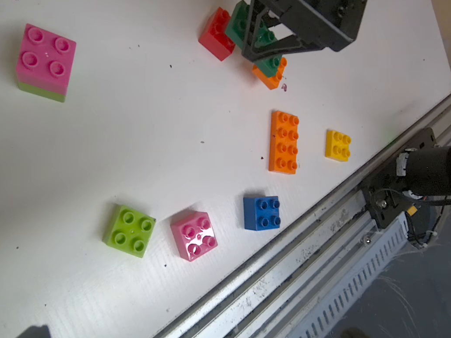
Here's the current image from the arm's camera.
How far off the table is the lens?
It's 24.9 cm up.

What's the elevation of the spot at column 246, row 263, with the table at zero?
Its height is 0.0 cm.

